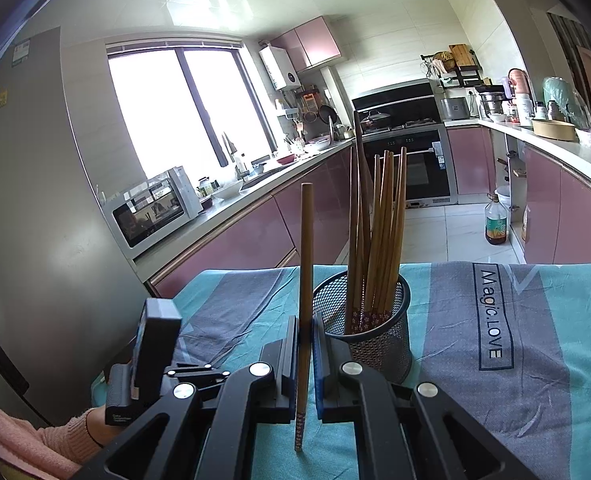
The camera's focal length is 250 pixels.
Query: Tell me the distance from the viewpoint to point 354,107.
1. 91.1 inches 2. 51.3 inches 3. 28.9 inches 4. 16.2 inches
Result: 1
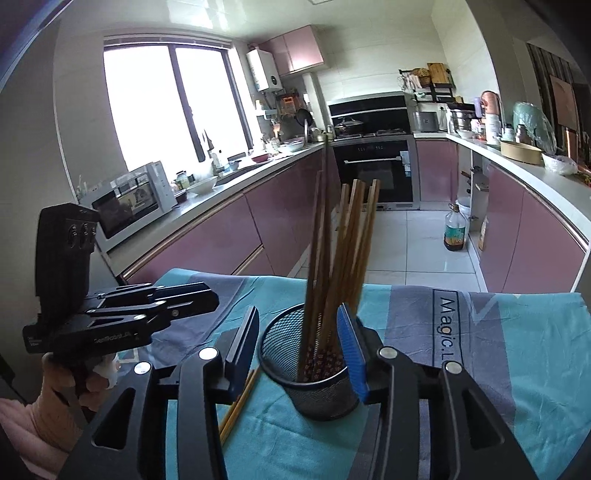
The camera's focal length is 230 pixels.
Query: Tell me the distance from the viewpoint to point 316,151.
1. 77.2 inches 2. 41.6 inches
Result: 1
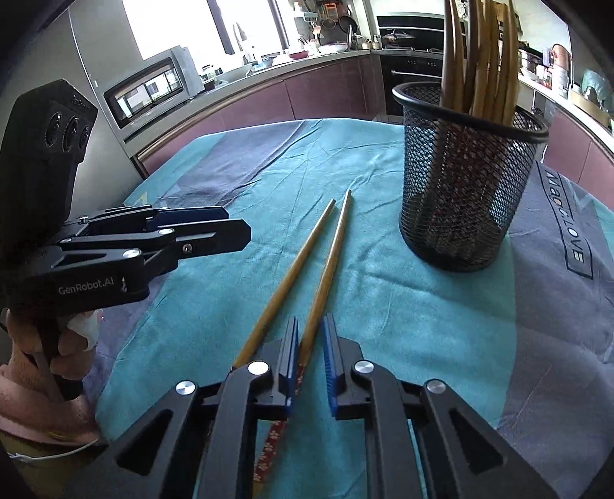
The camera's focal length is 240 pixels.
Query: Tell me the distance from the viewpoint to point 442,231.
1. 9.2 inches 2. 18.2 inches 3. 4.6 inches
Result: 3
